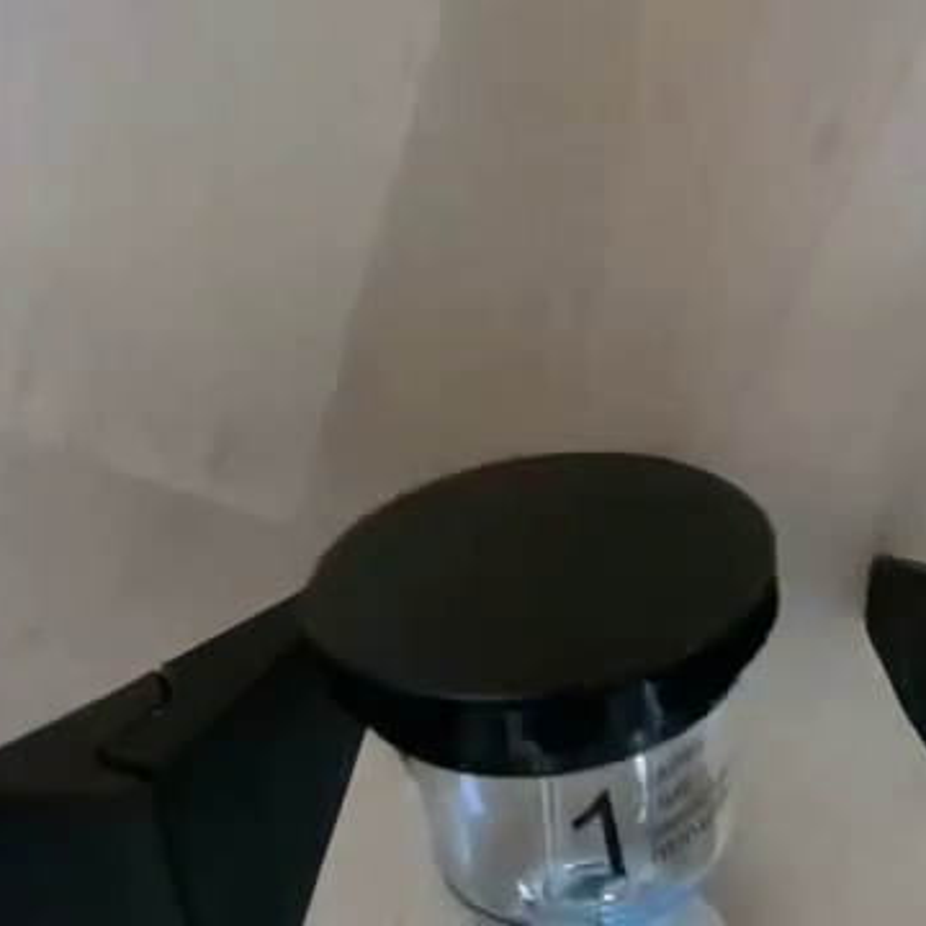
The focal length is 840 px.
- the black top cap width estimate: 4.4 cm
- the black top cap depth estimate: 8.2 cm
